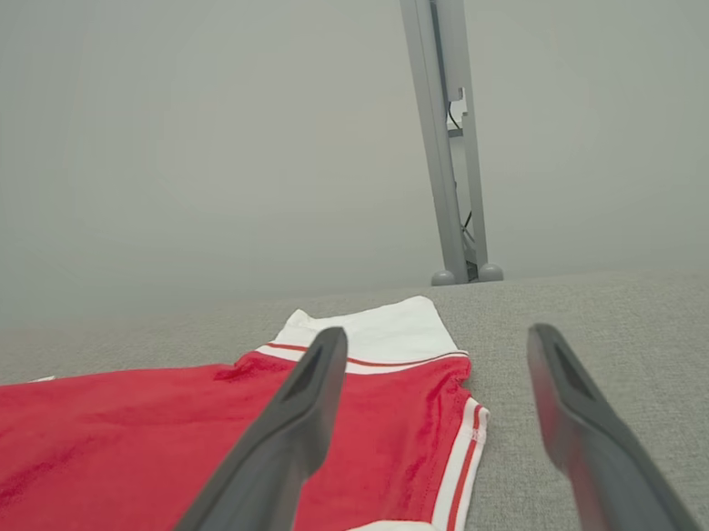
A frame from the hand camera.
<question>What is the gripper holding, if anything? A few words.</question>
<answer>Nothing; its jaws are open</answer>
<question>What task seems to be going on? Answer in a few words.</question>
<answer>Handling or folding a garment</answer>
<question>For the garment at [78, 445] and the spot at [437, 119], whose distance to the camera is larger? Answer in a sentence.</question>
<answer>Checking the garment at [78, 445] against the spot at [437, 119], the farther from the camera turns out to be the spot at [437, 119].</answer>
<question>Can you tell how far the spot at pixel [12, 7] is from the camera? [cm] No need to be exact. Answer in a sentence.</question>
<answer>Relative to the camera, the spot at pixel [12, 7] sits at a depth of 68cm.</answer>
<question>Tell me the distance between the garment at [78, 445] and the spot at pixel [643, 49]. [cm] No need to be exact. Answer in a sentence.</question>
<answer>The distance from the garment at [78, 445] to the spot at pixel [643, 49] is 68cm.</answer>
<question>Depth estimate for the spot at pixel [643, 49], please. [cm] No need to be exact. Answer in a sentence.</question>
<answer>From the viewpoint of this photo, the spot at pixel [643, 49] is 51cm away.</answer>
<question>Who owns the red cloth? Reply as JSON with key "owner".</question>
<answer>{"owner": "can't tell from the photo"}</answer>
